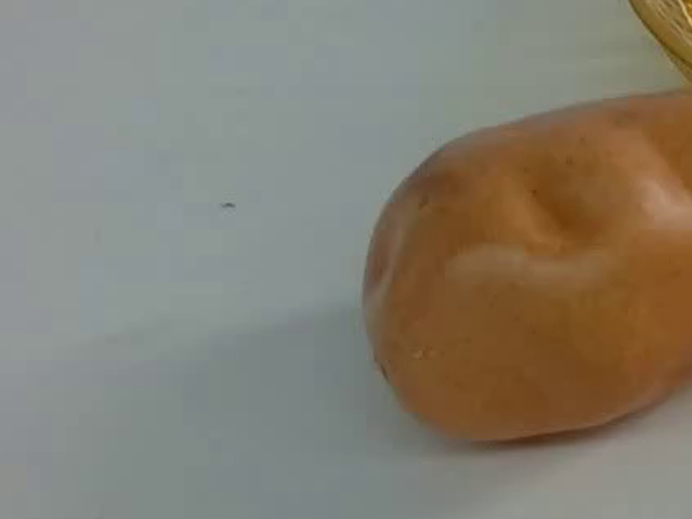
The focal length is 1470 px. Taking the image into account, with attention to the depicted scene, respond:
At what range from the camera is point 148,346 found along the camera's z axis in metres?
0.353

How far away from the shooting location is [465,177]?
0.278m

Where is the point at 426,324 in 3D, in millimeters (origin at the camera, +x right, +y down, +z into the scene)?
(15, 12, 280)

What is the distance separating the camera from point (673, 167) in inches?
10.82

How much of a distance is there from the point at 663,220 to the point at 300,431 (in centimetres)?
9.7

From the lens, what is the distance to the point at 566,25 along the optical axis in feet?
1.412

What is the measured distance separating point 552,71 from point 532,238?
0.505 ft

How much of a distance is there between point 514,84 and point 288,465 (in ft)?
0.480

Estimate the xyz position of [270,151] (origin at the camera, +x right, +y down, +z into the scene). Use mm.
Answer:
(-20, -29, 406)

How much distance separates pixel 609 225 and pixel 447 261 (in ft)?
0.101

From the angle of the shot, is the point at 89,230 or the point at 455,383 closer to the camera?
the point at 455,383

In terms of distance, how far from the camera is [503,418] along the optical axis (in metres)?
0.293

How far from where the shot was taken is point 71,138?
0.426 m

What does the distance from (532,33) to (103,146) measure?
0.126 m

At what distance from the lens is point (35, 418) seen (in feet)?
1.119

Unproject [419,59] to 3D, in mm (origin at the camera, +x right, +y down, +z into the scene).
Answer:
(21, -58, 429)

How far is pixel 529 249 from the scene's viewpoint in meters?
0.269

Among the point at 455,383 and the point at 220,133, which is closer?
the point at 455,383

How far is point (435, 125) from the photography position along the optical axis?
0.403 metres

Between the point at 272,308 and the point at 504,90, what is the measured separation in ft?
0.331
